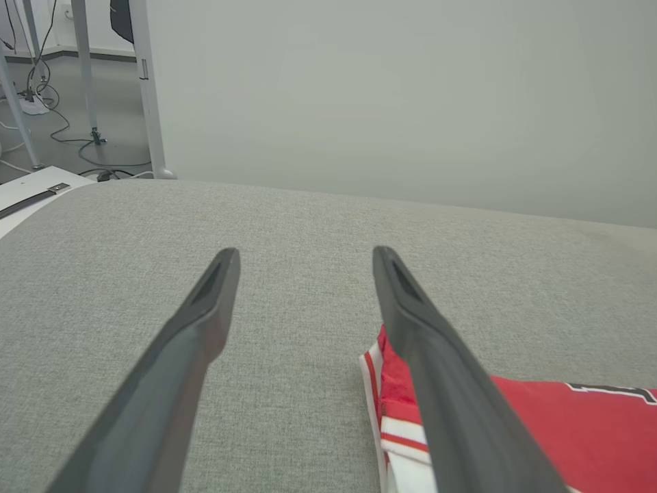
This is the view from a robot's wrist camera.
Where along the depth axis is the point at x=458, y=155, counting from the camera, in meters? 0.586 m
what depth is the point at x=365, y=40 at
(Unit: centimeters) 47.2 cm
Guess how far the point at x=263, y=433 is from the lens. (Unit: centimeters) 18.7 cm
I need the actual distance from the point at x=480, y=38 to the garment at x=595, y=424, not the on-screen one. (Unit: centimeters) 48.5 cm
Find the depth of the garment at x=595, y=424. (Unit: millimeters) 222 mm
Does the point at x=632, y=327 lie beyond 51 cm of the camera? No
